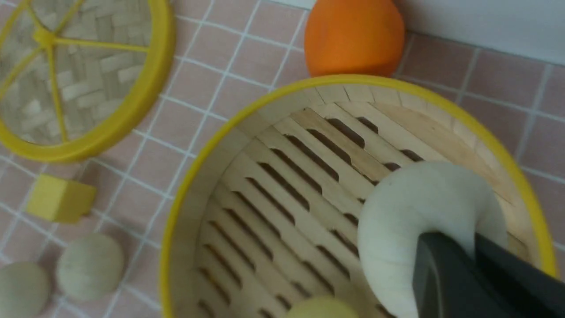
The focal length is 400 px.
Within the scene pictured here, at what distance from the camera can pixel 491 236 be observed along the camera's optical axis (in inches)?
4.20

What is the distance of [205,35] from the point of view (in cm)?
34.2

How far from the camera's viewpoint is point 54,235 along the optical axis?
1.147 ft

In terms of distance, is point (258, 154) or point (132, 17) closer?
point (258, 154)

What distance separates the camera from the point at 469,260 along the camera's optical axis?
8.6 centimetres

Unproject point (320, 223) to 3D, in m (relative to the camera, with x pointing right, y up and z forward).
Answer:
(0.019, -0.037, 0.257)

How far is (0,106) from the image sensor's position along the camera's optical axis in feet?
1.255

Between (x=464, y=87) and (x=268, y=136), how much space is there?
0.145m

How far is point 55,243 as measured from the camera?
34.8 centimetres

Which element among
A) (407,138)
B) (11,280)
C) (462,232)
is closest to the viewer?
(462,232)

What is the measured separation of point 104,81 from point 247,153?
0.154 m

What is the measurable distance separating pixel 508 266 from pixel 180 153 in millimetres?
270

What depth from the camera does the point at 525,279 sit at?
0.081 metres

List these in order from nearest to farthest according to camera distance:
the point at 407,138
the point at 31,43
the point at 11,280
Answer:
1. the point at 407,138
2. the point at 11,280
3. the point at 31,43

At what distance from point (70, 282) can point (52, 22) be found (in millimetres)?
244

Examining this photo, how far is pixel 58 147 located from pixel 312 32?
235mm

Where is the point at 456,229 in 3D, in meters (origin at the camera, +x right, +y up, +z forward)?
(0.039, -0.015, 0.094)

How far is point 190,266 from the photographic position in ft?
0.875

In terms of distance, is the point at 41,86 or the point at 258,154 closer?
the point at 258,154

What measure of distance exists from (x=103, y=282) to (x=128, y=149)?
0.347ft

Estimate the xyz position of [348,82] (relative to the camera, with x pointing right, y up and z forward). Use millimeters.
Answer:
(37, 53, 254)

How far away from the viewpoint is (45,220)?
0.359 metres
